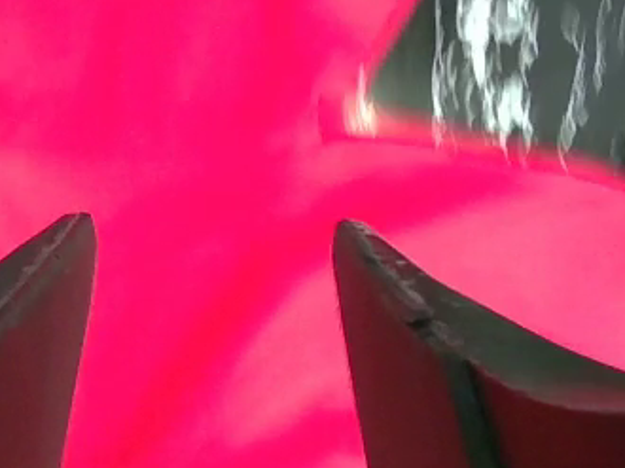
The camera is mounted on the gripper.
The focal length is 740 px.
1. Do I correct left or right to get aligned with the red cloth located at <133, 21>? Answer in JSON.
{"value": "left"}
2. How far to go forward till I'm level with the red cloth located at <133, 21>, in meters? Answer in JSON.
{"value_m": 0.156}
